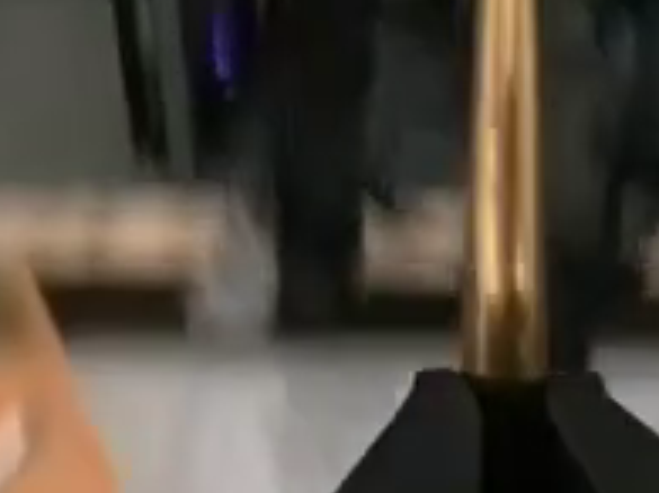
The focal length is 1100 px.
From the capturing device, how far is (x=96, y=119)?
3.006 metres

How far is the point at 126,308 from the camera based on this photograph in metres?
0.736

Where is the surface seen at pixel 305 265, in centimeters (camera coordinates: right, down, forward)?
(-1.4, 1.2, 69.5)

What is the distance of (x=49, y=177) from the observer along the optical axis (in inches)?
107.54

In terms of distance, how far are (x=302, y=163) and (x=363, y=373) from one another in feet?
0.442

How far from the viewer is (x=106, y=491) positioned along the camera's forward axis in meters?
0.525

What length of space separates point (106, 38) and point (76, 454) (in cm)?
306.5

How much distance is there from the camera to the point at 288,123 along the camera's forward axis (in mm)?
636

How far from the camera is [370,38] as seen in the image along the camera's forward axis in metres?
0.595

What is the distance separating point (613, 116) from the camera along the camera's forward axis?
0.903 feet

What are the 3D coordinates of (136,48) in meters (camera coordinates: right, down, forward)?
(-0.453, -0.470, 2.636)

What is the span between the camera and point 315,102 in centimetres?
62.1

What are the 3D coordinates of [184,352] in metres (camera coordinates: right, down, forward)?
(-0.090, 0.067, 0.702)

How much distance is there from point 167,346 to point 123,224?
162 millimetres

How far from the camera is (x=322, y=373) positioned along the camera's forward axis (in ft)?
2.225
